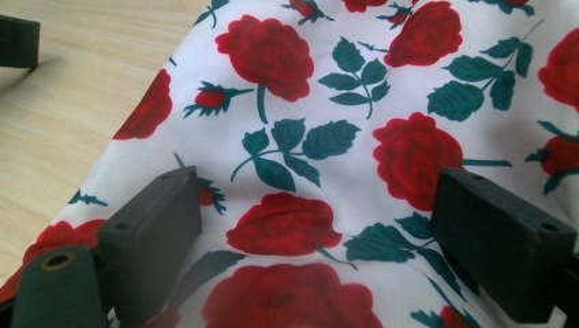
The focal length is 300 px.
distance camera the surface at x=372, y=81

11.1 centimeters

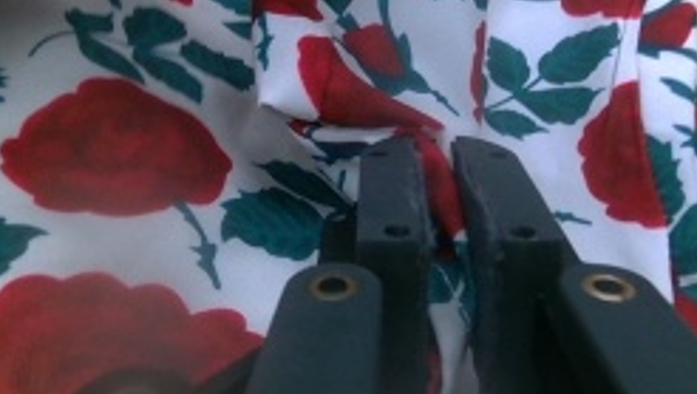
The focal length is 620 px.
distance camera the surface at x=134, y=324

8.4 centimeters

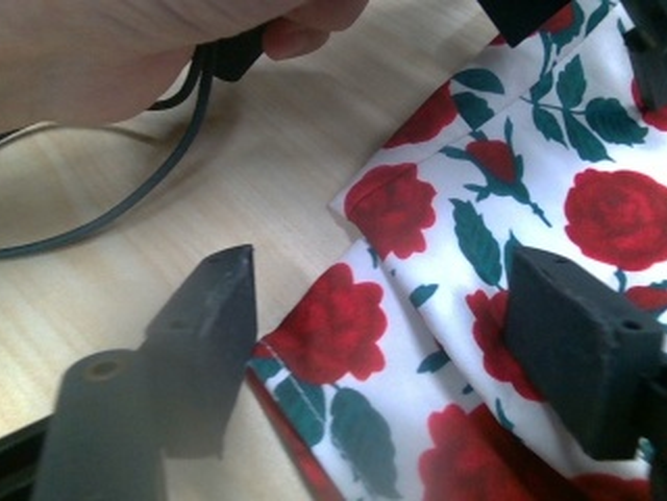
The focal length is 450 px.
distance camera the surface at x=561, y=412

7.1 centimeters

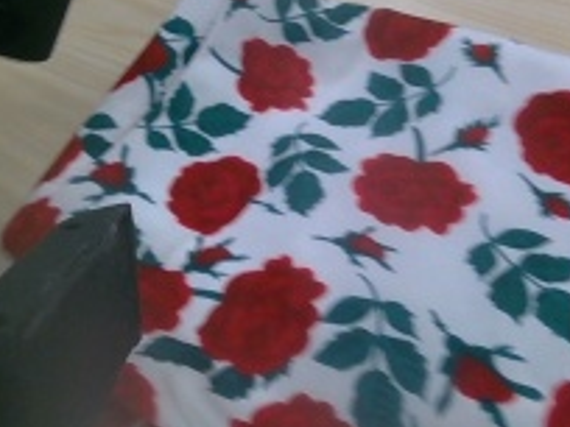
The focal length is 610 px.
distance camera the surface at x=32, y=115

25.7 centimeters

